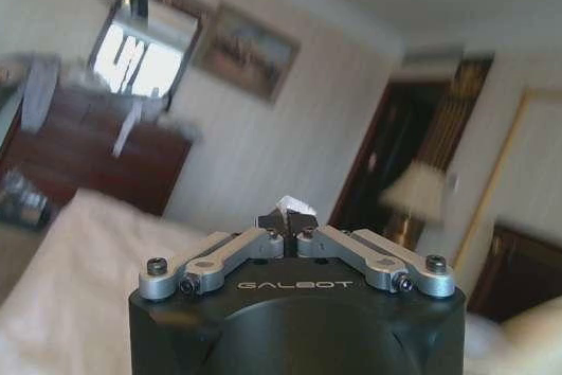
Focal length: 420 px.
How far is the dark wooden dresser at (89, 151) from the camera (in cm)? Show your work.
Actual size ≈ 114.4 cm
Edge pixels: (8, 133), (178, 171)
Apparent size = √((178 - 8)² + (171 - 133)²) = 174 px
Distance = focal length × actual size / apparent size = 420 × 114.4 / 174 = 276.1 cm
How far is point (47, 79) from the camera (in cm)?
271.9
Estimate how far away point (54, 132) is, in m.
2.788
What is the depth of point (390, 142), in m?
3.871
